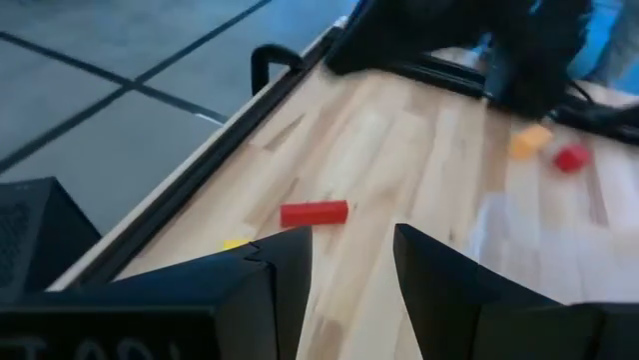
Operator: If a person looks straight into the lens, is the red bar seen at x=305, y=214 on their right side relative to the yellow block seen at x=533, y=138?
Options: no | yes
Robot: yes
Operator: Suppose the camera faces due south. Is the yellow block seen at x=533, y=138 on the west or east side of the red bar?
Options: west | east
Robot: west
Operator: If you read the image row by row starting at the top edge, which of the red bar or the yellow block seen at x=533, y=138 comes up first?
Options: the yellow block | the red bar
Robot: the yellow block
